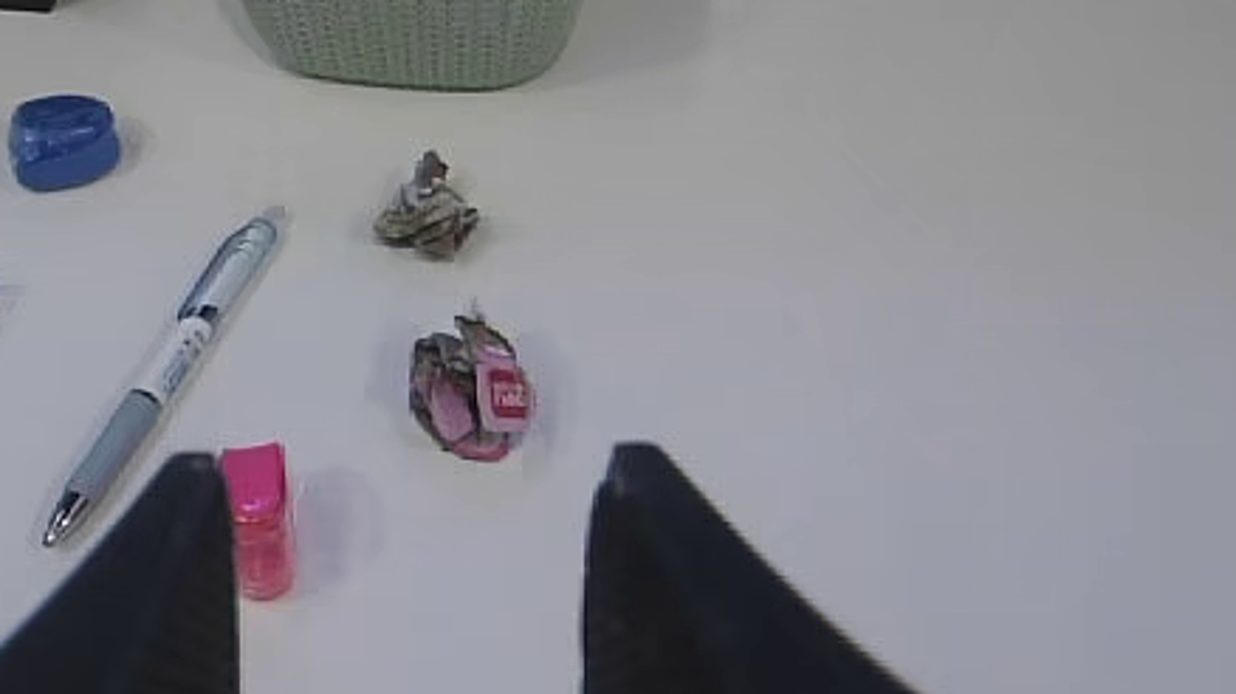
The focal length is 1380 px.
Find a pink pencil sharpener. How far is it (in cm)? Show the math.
Position in the image: (249, 469)
Endpoints: (250, 446), (268, 600)
Size in pixels = sqrt((268 - 250)^2 + (600 - 446)^2) = 155 px
Real size: about 4.4 cm
Depth = focal length * real size / size in pixels = 1380 * 4.4 / 155 = 39.2 cm
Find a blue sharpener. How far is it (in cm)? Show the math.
Position in the image: (60, 136)
Endpoints: (9, 143), (119, 143)
Size in pixels = 119 - 9 = 110 px
Real size: about 4.0 cm
Depth = focal length * real size / size in pixels = 1380 * 4.0 / 110 = 50.2 cm
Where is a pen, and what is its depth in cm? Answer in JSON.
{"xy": [249, 249], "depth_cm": 48.7}
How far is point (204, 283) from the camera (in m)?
0.477
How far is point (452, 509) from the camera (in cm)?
41.9
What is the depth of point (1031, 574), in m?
0.397
